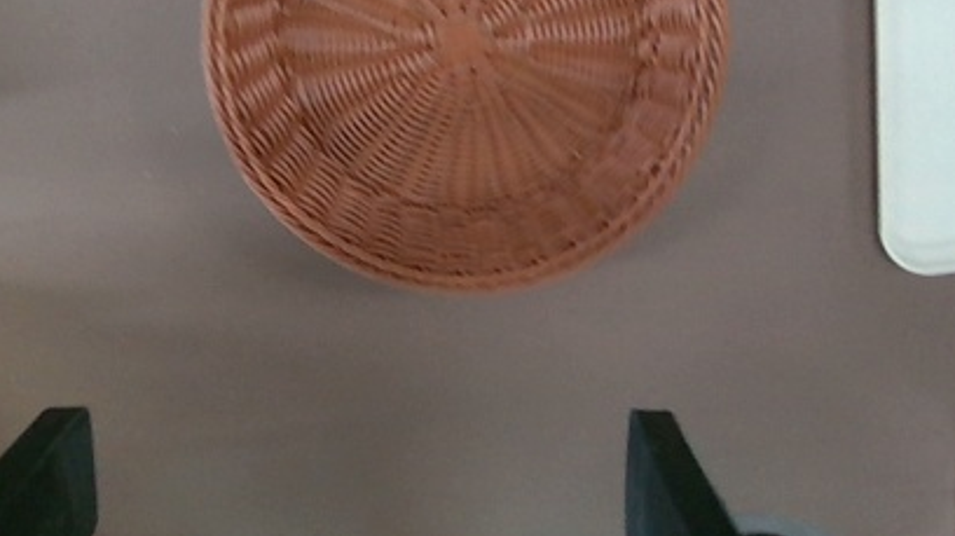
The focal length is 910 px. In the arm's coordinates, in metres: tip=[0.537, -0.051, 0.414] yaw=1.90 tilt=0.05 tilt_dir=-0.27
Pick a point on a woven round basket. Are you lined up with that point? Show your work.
Woven round basket: pixel (466, 38)
Where the gripper would land: (429, 84)
Error right in the image: about 0.023 m
Error up in the image: about 0.028 m
Image right, in the arm's axes = (cos(yaw), sin(yaw)) = (cos(1.90), sin(1.90)) = (-0.323, 0.946)
Image up, in the arm's axes = (-sin(yaw), cos(yaw)) = (-0.946, -0.323)
Move = error right * image right + error up * image up = 0.023 * (-0.323, 0.946) + 0.028 * (-0.946, -0.323) = (-0.034, 0.013) m
Goal = tip + move = (0.537, -0.051) + (-0.034, 0.013) = (0.503, -0.038) m
Length of the move = sqrt((-0.034)^2 + 0.013^2) = 0.036 m
Lined up (within 0.02 m)? 0.036 >= 0.02, so no
